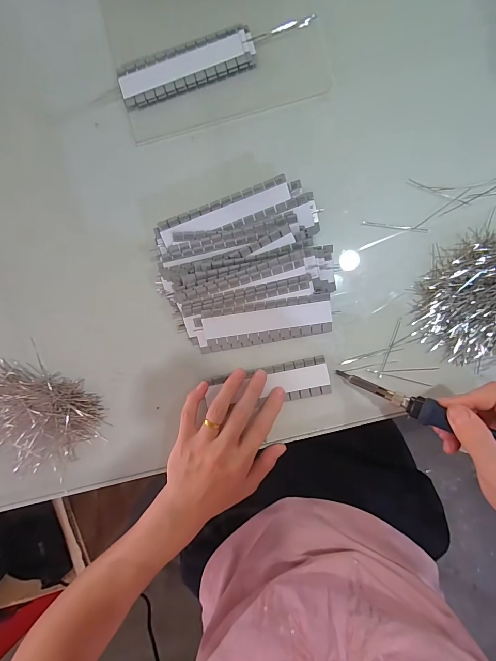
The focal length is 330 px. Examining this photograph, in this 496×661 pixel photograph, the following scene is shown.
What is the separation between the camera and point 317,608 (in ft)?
0.893

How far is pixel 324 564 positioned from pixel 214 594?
0.154 meters

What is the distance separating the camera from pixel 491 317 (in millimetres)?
308

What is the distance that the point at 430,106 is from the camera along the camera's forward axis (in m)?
0.313

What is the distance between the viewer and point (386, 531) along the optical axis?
38.8cm

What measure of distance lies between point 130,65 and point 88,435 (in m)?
0.379

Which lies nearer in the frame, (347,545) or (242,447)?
(242,447)

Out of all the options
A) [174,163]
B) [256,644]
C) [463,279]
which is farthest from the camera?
[174,163]

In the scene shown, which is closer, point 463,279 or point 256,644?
point 256,644

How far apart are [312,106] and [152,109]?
0.528ft

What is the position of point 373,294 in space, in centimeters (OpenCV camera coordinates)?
(12.5, -3.6, 32.6)

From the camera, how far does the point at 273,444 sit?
0.336 metres

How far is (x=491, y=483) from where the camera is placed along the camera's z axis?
0.250 m

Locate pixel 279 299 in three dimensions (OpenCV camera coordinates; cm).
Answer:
(3.1, -3.0, 31.6)

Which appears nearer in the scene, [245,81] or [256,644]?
[256,644]

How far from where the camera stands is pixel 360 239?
327 millimetres

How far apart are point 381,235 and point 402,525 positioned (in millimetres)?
323

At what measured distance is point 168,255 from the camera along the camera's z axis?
0.317 m

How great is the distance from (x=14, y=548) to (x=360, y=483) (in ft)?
2.370

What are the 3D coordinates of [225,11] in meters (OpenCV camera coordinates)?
(-0.023, -0.325, 0.334)

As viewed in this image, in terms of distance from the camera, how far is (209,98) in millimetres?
330

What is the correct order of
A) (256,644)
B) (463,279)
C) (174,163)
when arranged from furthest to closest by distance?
(174,163), (463,279), (256,644)

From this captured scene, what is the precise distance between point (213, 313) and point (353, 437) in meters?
0.232
